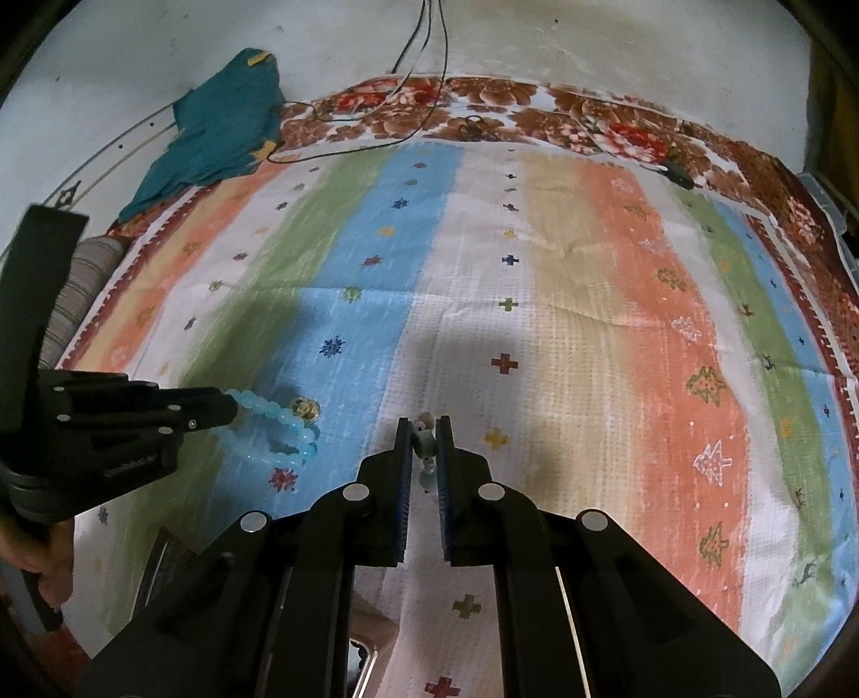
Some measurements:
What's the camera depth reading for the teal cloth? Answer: 56.9 cm
